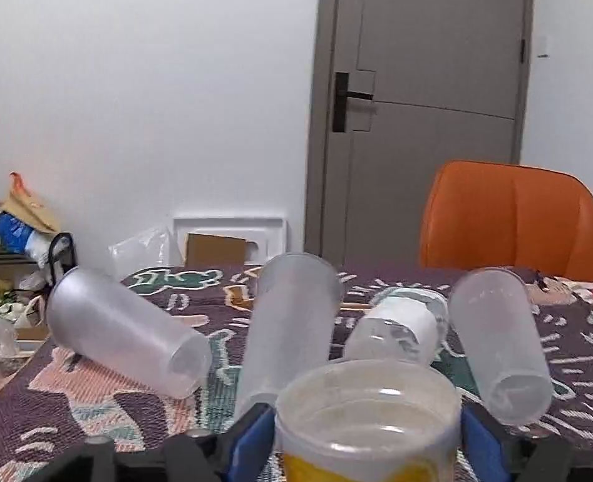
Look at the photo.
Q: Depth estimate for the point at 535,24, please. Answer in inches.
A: 62.4 inches
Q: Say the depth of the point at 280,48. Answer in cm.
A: 167.7 centimetres
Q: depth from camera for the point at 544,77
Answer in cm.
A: 153.9 centimetres
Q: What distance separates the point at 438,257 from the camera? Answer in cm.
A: 82.8 centimetres
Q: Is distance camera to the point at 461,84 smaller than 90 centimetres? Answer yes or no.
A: no
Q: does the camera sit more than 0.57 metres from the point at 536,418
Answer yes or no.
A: no
